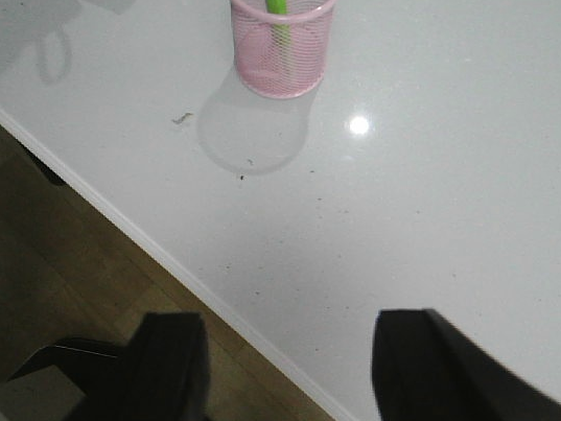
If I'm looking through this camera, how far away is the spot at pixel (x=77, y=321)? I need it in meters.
Approx. 1.118 meters
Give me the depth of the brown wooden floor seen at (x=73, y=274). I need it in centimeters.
Approx. 115.5 centimeters
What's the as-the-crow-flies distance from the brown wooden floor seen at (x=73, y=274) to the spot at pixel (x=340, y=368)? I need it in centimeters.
Approx. 93.9 centimeters
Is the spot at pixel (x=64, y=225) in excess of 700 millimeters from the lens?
Yes
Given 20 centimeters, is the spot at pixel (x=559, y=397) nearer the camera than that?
No
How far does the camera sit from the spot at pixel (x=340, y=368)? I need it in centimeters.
Approx. 36.4 centimeters
